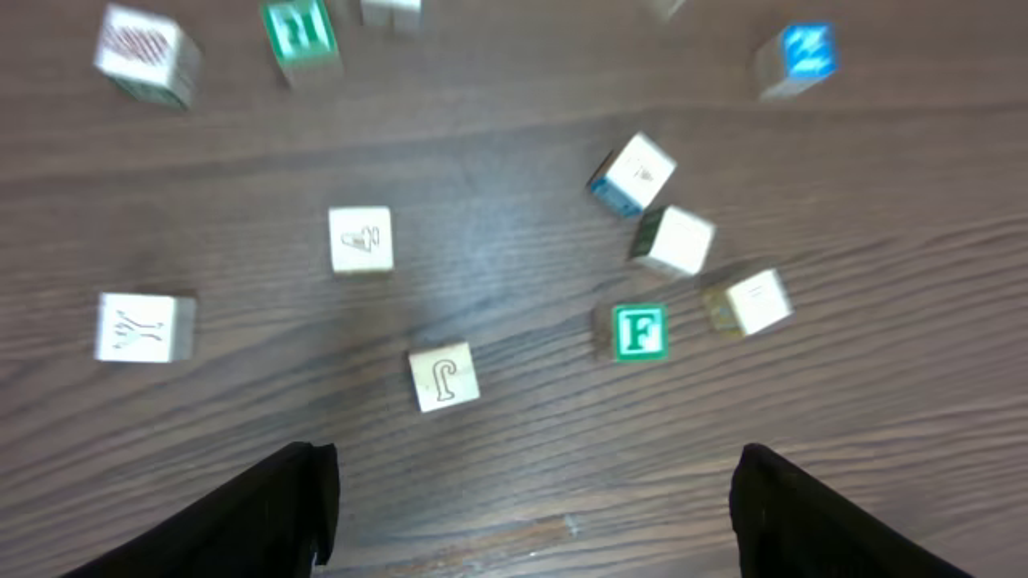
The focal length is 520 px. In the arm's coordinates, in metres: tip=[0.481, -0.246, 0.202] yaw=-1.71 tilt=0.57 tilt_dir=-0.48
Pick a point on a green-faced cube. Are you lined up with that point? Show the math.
Green-faced cube: pixel (297, 23)
Going straight down, the gripper lands at: (442, 383)
Gap right in the picture ≈ -0.075 m
Gap up in the picture ≈ 0.175 m
Picture right, in the arm's axes = (cos(yaw), sin(yaw)) = (cos(-1.71), sin(-1.71)) = (-0.139, -0.990)
Picture up, in the arm's axes = (-sin(yaw), cos(yaw)) = (0.990, -0.139)
Move = gap right × picture right + gap up × picture up = -0.075 × (-0.139, -0.990) + 0.175 × (0.990, -0.139) = (0.184, 0.050) m
Target = tip + move = (0.481, -0.246) + (0.184, 0.050) = (0.665, -0.196) m
Distance to move = √(0.184² + 0.050²) = 0.191 m
Lined up (within 0.02 m)? 0.191 ≥ 0.02, so no
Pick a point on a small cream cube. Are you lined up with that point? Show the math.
Small cream cube: pixel (677, 233)
Going straight down, the gripper lands at: (442, 383)
Gap right in the picture ≈ 0.125 m
Gap up in the picture ≈ 0.081 m
Picture right, in the arm's axes = (cos(yaw), sin(yaw)) = (cos(-1.71), sin(-1.71)) = (-0.139, -0.990)
Picture up, in the arm's axes = (-sin(yaw), cos(yaw)) = (0.990, -0.139)
Move = gap right × picture right + gap up × picture up = 0.125 × (-0.139, -0.990) + 0.081 × (0.990, -0.139) = (0.063, -0.135) m
Target = tip + move = (0.481, -0.246) + (0.063, -0.135) = (0.544, -0.381) m
Distance to move = √(0.063² + (-0.135)²) = 0.149 m
Lined up (within 0.02 m)? 0.149 ≥ 0.02, so no
